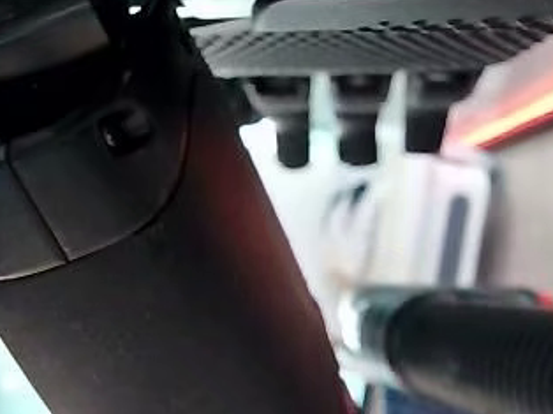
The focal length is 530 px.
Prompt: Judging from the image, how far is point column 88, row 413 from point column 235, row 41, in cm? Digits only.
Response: 5.3

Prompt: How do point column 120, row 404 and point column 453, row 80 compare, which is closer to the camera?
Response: point column 120, row 404

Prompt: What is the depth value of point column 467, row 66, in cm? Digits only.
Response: 9.0

